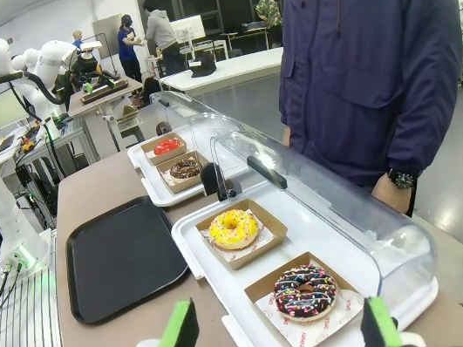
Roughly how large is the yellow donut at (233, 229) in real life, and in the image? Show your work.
Actual size ≈ 9.4 cm
Edges: (209, 230), (258, 230)
Apparent size = 258 - 209 = 49 px
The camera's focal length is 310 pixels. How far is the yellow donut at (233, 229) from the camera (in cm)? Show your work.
Depth = focal length · actual size / apparent size = 310 · 9.4 / 49 = 59.5 cm
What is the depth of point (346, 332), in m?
0.419
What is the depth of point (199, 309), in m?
0.490
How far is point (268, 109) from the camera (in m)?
3.252
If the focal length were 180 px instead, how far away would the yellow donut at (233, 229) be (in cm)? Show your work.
Depth = focal length · actual size / apparent size = 180 · 9.4 / 49 = 34.5 cm
